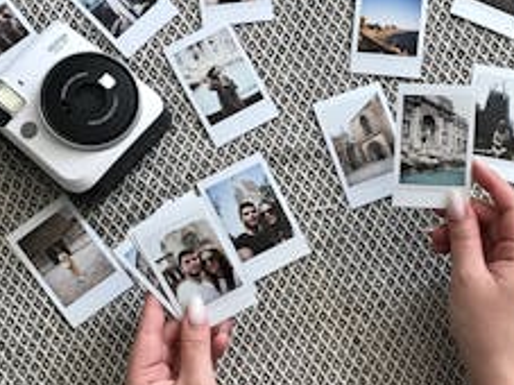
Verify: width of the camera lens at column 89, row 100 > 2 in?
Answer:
Yes.
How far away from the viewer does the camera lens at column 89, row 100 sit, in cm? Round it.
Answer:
Somewhere near 137 cm.
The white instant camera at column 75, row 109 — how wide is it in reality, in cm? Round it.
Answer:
About 9 cm, judging by the image.
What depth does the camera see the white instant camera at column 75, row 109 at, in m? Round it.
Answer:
It's roughly 1.37 m from the lens.
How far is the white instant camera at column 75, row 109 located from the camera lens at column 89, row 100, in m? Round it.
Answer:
Roughly 0.01 m in a straight line.
